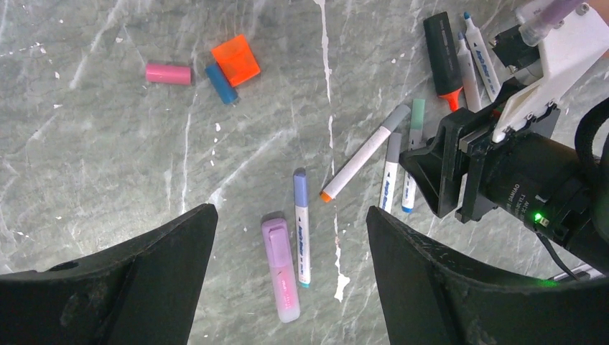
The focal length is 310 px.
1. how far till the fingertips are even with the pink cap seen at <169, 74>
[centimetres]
~12 centimetres.
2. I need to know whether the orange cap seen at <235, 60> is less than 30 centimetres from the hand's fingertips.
Yes.
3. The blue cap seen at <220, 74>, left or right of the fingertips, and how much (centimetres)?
Left 6 centimetres.
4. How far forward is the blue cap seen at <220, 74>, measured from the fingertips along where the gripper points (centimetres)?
~12 centimetres.
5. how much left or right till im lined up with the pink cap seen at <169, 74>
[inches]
Left 4 inches.
